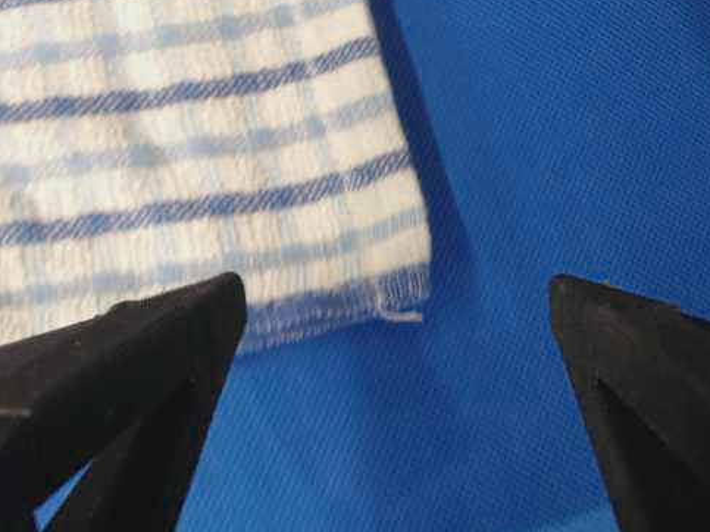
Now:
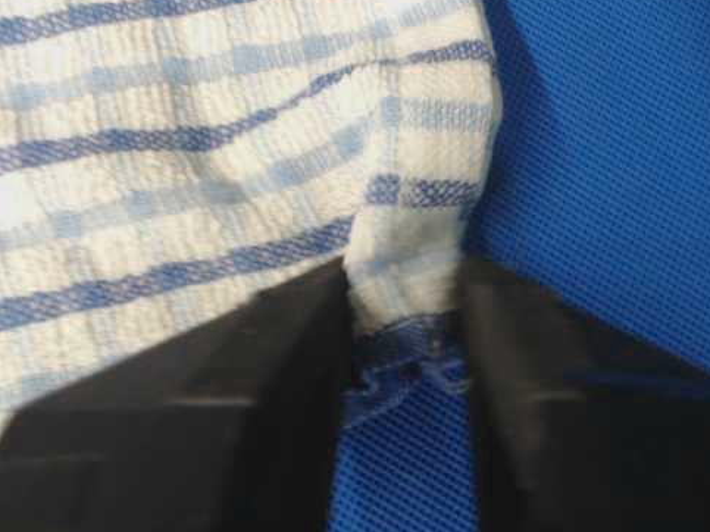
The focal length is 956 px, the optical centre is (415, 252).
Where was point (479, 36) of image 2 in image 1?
[368, 32]
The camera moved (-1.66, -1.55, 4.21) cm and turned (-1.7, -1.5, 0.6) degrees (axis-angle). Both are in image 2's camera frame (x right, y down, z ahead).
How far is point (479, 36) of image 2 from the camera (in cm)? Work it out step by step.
In image 1: (368, 32)
Lens distortion: small
Without the rotation = (368, 32) rotated by (1.7, 1.5, -0.6) degrees = (390, 3)
Parallax in x = 390 − 479 = -89 px
Pixels from centre = 390 − 415 = -25 px
Depth = (focal length × move right − pixels from centre × move ahead) ÷ parallax = (956 × (-1.66) − (-25) × 4.21) ÷ (-89) = (-1586.96 − (-105.25)) ÷ (-89) = -1481.71 ÷ (-89) = 16.6 cm
